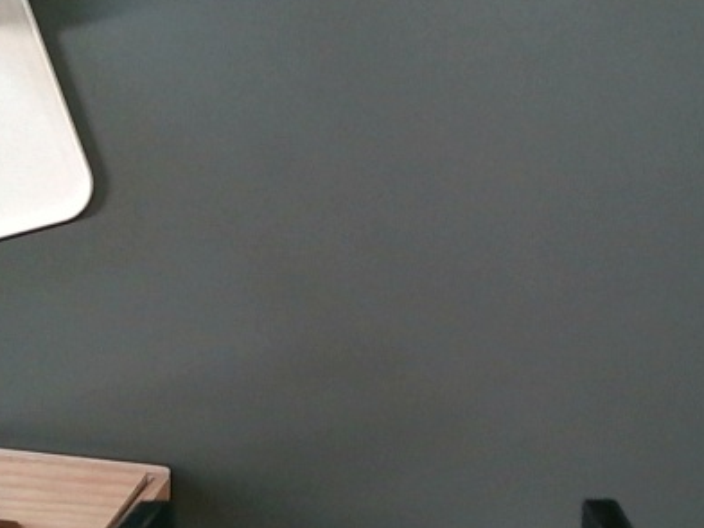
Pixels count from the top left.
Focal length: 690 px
Distance of point 442,388 from the lens? around 0.612 meters
Tell me how far into the scene point 313,239 sits, measured from the camera. around 0.589 meters
For the log: distance between point 333,169 and point 625,61? around 0.251 meters
